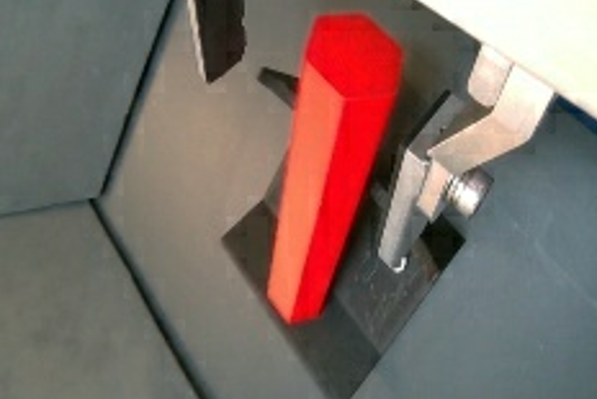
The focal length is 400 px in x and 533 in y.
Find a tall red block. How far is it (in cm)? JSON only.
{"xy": [351, 68], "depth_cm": 14.9}
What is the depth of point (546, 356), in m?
0.219
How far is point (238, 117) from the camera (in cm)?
31.9
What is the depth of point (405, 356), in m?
0.262
